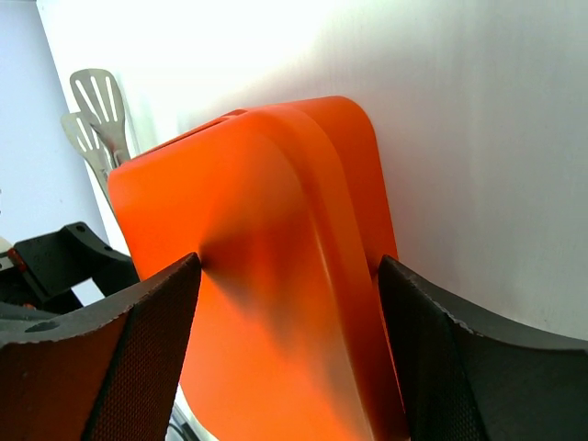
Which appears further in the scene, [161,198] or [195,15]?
[195,15]

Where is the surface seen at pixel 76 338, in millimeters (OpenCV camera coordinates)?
(-40, 22, 65)

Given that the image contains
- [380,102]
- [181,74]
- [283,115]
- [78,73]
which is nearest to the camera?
[283,115]

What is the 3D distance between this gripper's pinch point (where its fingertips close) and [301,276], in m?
0.038

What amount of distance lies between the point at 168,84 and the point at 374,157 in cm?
20.0

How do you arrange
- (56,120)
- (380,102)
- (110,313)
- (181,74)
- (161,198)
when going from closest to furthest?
(110,313)
(380,102)
(161,198)
(181,74)
(56,120)

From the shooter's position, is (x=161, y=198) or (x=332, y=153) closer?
(x=332, y=153)

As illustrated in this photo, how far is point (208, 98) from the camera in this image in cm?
23.9

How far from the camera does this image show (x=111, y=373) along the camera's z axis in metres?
0.076

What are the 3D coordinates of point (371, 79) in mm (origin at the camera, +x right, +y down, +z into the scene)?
(30, -55, 141)

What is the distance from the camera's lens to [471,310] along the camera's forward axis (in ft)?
0.291

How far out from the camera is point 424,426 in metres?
0.097

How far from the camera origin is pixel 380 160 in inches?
5.88

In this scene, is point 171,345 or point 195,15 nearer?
point 171,345

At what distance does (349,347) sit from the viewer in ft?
0.349

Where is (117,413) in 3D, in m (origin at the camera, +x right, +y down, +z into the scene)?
(-0.040, 0.043, 0.079)

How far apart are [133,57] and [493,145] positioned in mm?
307

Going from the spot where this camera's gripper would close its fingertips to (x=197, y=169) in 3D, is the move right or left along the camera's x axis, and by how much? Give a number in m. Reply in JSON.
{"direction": "left", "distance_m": 0.034}

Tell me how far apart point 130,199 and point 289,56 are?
11.0 centimetres

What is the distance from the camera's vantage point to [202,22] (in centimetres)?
21.6

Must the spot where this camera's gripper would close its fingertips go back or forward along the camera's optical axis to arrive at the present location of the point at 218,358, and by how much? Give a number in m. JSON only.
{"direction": "forward", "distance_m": 0.023}

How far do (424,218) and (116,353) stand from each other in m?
0.115

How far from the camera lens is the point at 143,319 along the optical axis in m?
0.092

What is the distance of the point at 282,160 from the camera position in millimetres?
104

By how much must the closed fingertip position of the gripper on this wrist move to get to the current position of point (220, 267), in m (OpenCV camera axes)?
(-0.027, 0.001, -0.007)

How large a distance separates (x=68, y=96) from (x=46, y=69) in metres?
0.094

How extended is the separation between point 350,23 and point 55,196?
67.1cm
